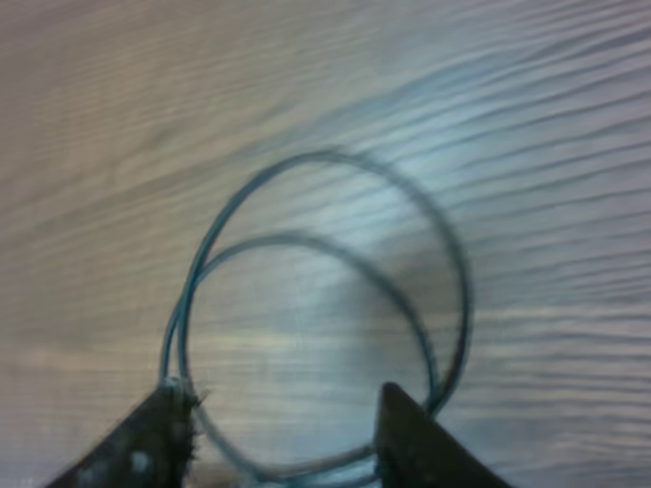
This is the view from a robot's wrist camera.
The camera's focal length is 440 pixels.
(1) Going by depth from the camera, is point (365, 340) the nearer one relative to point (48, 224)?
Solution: Yes
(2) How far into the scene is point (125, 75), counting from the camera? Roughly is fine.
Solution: Approx. 10 inches
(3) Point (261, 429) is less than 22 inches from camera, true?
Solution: Yes
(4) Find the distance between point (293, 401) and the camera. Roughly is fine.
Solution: Approx. 9 inches
